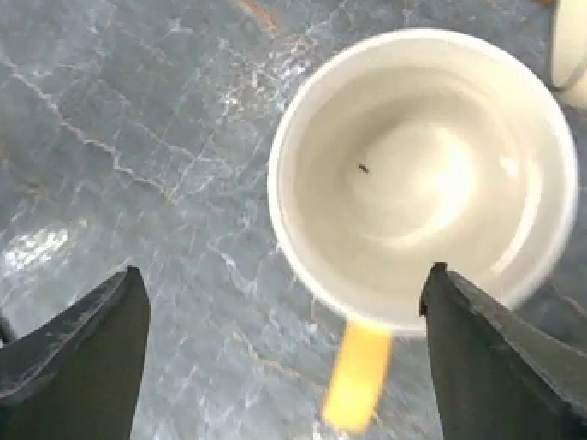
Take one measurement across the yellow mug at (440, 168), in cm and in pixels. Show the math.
Real size ≈ 8.0 cm
Opposite edges: (302, 280), (543, 85)
Size in the image = √((543 - 302)² + (280 - 85)²) = 310 px
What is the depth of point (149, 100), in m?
0.307
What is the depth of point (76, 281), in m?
0.313
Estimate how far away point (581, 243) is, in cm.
29.3
